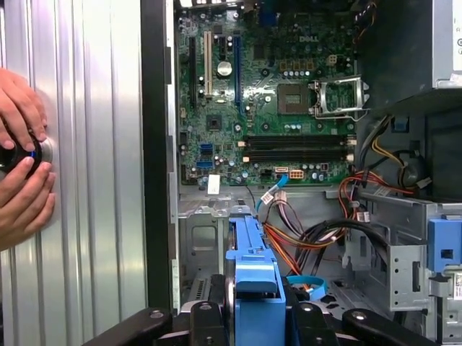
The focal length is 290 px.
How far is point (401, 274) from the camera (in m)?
0.26
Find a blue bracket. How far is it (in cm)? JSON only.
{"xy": [445, 232], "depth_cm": 24.7}
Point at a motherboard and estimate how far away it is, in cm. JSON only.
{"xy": [254, 66], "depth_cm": 39.2}
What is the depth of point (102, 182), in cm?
41.7
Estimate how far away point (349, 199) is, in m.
0.39
